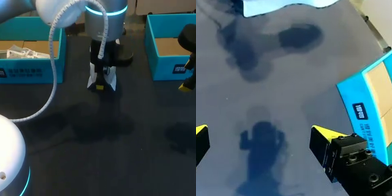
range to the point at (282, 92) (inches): 16.8
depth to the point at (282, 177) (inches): 15.7
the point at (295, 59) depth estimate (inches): 17.6
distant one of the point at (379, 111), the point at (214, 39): point at (379, 111)
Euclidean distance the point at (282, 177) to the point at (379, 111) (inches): 16.9
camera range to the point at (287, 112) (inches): 16.6
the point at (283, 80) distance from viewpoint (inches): 16.9
